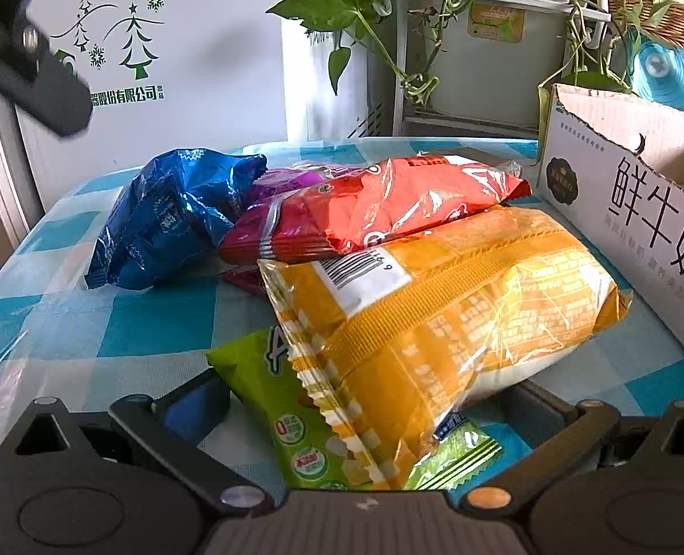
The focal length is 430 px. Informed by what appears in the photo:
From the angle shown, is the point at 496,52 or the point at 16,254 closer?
the point at 16,254

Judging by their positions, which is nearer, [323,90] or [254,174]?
[254,174]

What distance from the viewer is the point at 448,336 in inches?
4.14

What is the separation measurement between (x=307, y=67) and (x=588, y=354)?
37.4 cm

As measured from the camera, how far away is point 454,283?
114 mm

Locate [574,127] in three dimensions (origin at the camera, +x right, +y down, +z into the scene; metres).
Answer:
(0.148, -0.096, 0.232)

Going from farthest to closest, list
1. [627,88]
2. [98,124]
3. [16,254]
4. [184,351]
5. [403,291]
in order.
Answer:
[98,124]
[627,88]
[16,254]
[184,351]
[403,291]

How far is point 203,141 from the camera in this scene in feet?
1.419

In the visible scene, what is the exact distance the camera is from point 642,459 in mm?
55

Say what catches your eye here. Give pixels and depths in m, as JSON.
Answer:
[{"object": "red bag", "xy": [409, 205], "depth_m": 0.132}, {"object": "green packet", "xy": [300, 422], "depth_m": 0.124}, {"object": "big yellow bag", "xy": [449, 325], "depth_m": 0.107}, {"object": "blue bag", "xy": [174, 216], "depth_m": 0.175}]

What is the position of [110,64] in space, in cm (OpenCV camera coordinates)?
(-27.8, -24.8, 40.4)

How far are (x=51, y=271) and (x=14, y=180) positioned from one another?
570mm

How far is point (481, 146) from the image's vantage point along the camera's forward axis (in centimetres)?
41.3

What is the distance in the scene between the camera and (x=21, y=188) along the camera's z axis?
59.9cm

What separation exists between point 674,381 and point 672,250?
6.3cm

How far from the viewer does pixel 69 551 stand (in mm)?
38

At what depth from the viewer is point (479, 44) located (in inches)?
20.94

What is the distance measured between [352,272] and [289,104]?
0.318m
